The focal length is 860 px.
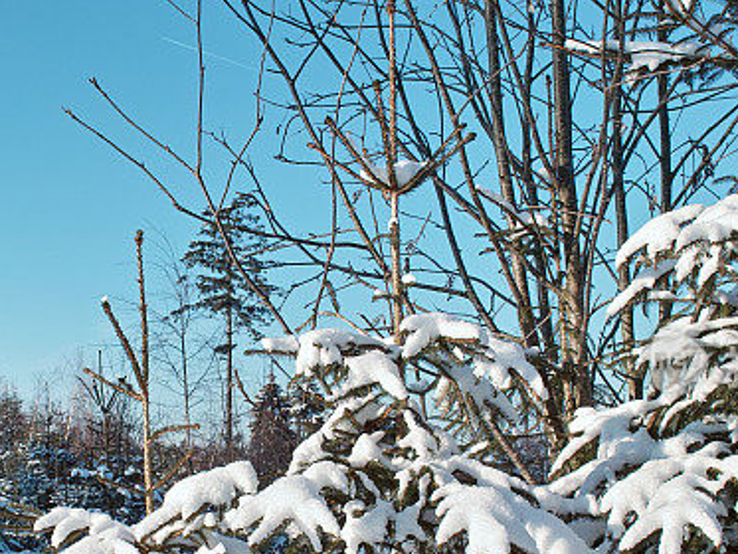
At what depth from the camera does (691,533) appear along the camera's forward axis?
8.17 feet

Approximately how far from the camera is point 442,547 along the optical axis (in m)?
2.36

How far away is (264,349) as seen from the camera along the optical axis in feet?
8.95

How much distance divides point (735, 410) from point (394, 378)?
1188 millimetres

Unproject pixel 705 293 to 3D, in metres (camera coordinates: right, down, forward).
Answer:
(1.05, 0.06, 2.82)

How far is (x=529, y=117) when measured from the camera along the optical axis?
3.54 m

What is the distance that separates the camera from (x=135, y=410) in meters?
29.7

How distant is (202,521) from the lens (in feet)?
8.39

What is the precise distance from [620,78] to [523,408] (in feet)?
4.03

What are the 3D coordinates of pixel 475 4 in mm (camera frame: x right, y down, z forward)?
(395, -1024, 3459)

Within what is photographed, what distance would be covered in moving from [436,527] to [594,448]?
0.82 metres

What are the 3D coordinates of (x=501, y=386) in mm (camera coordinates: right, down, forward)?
(384, 329, 2559)

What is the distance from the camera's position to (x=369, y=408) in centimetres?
271

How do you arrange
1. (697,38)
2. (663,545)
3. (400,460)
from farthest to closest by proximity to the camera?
(697,38) → (400,460) → (663,545)

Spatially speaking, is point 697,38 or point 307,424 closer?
point 307,424

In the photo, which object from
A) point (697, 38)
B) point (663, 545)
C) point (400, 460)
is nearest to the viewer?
point (663, 545)

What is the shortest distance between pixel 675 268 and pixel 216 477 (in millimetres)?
1584

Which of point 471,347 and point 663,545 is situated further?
point 471,347

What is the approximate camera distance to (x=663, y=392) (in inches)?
114

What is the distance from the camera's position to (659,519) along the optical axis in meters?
2.22

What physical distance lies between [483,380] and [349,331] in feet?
1.82

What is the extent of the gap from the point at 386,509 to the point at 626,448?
2.54ft

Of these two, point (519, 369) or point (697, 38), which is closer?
point (519, 369)
